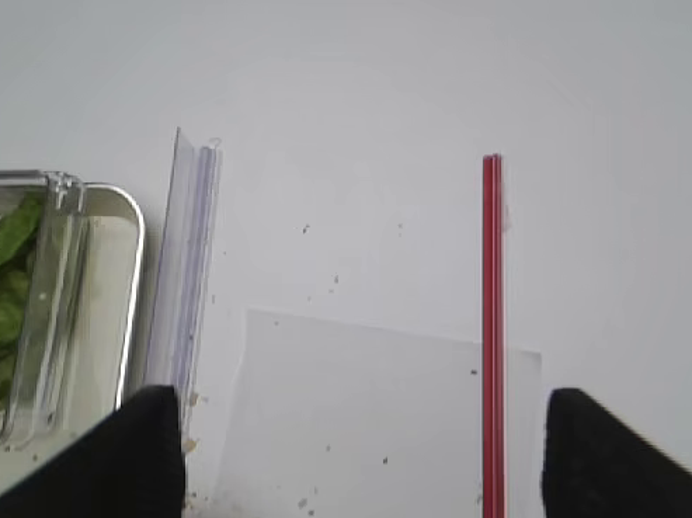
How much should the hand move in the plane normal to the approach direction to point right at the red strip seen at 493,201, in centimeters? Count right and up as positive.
7.2, -3.8
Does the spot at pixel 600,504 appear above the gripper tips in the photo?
no
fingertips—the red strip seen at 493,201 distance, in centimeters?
27.1
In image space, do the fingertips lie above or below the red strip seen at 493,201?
below
